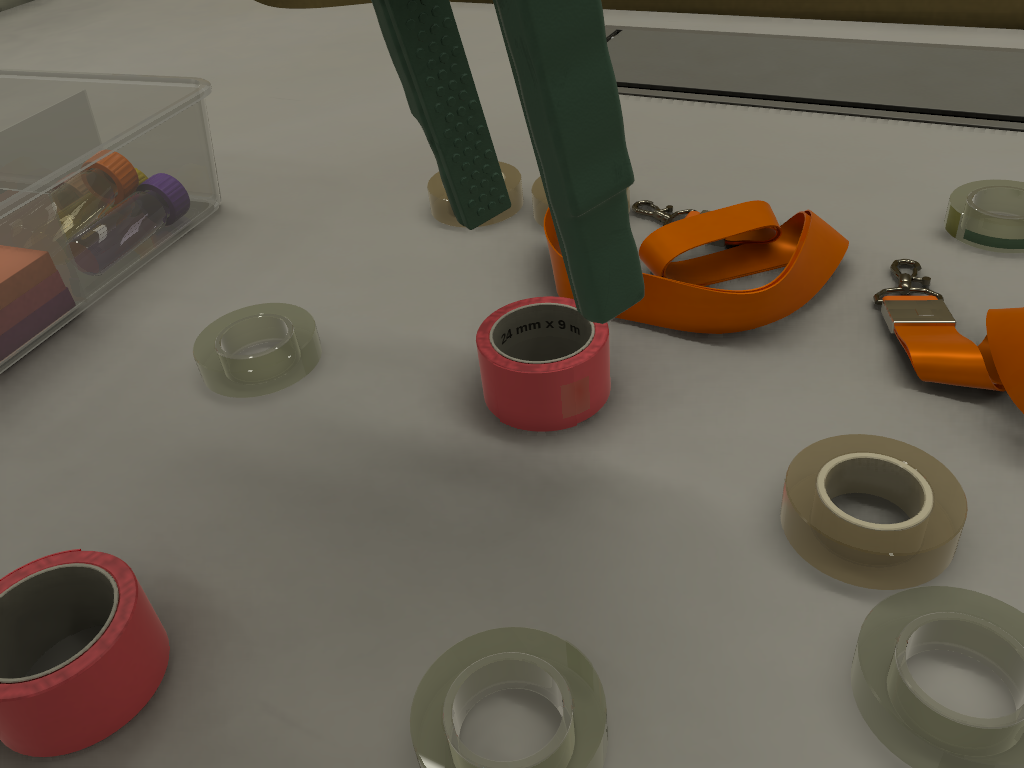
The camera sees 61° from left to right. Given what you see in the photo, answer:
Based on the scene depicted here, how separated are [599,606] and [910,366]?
0.463 feet

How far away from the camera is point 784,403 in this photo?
0.280 m

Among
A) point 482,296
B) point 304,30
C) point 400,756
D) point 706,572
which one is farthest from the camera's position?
point 304,30

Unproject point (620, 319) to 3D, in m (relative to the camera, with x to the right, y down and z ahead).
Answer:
(0.040, -0.024, 0.326)

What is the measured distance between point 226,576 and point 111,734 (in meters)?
0.049

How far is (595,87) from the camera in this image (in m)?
0.190

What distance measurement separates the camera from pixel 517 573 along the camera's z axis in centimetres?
23.5

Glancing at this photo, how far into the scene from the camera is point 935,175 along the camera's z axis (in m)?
0.392

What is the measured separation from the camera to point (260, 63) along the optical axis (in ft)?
2.035

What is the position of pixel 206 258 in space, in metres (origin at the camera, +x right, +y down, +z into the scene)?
(-0.138, -0.057, 0.395)

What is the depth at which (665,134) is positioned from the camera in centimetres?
45.6

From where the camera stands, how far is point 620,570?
23.3cm

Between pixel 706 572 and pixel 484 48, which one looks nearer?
pixel 706 572

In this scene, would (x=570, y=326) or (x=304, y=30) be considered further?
(x=304, y=30)

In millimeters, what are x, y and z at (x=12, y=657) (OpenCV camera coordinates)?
(-125, 69, 219)

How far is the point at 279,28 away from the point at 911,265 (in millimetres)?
542

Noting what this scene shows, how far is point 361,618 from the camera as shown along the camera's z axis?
0.748 ft

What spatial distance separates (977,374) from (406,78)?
193 mm

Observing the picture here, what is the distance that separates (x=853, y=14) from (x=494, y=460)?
48.3 cm

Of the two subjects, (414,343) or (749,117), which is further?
(749,117)

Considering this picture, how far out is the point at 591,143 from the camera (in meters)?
0.197

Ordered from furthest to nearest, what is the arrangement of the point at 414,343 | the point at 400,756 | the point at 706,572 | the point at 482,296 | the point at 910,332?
the point at 482,296 > the point at 414,343 > the point at 910,332 > the point at 706,572 > the point at 400,756

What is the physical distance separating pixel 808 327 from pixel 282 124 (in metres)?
0.347
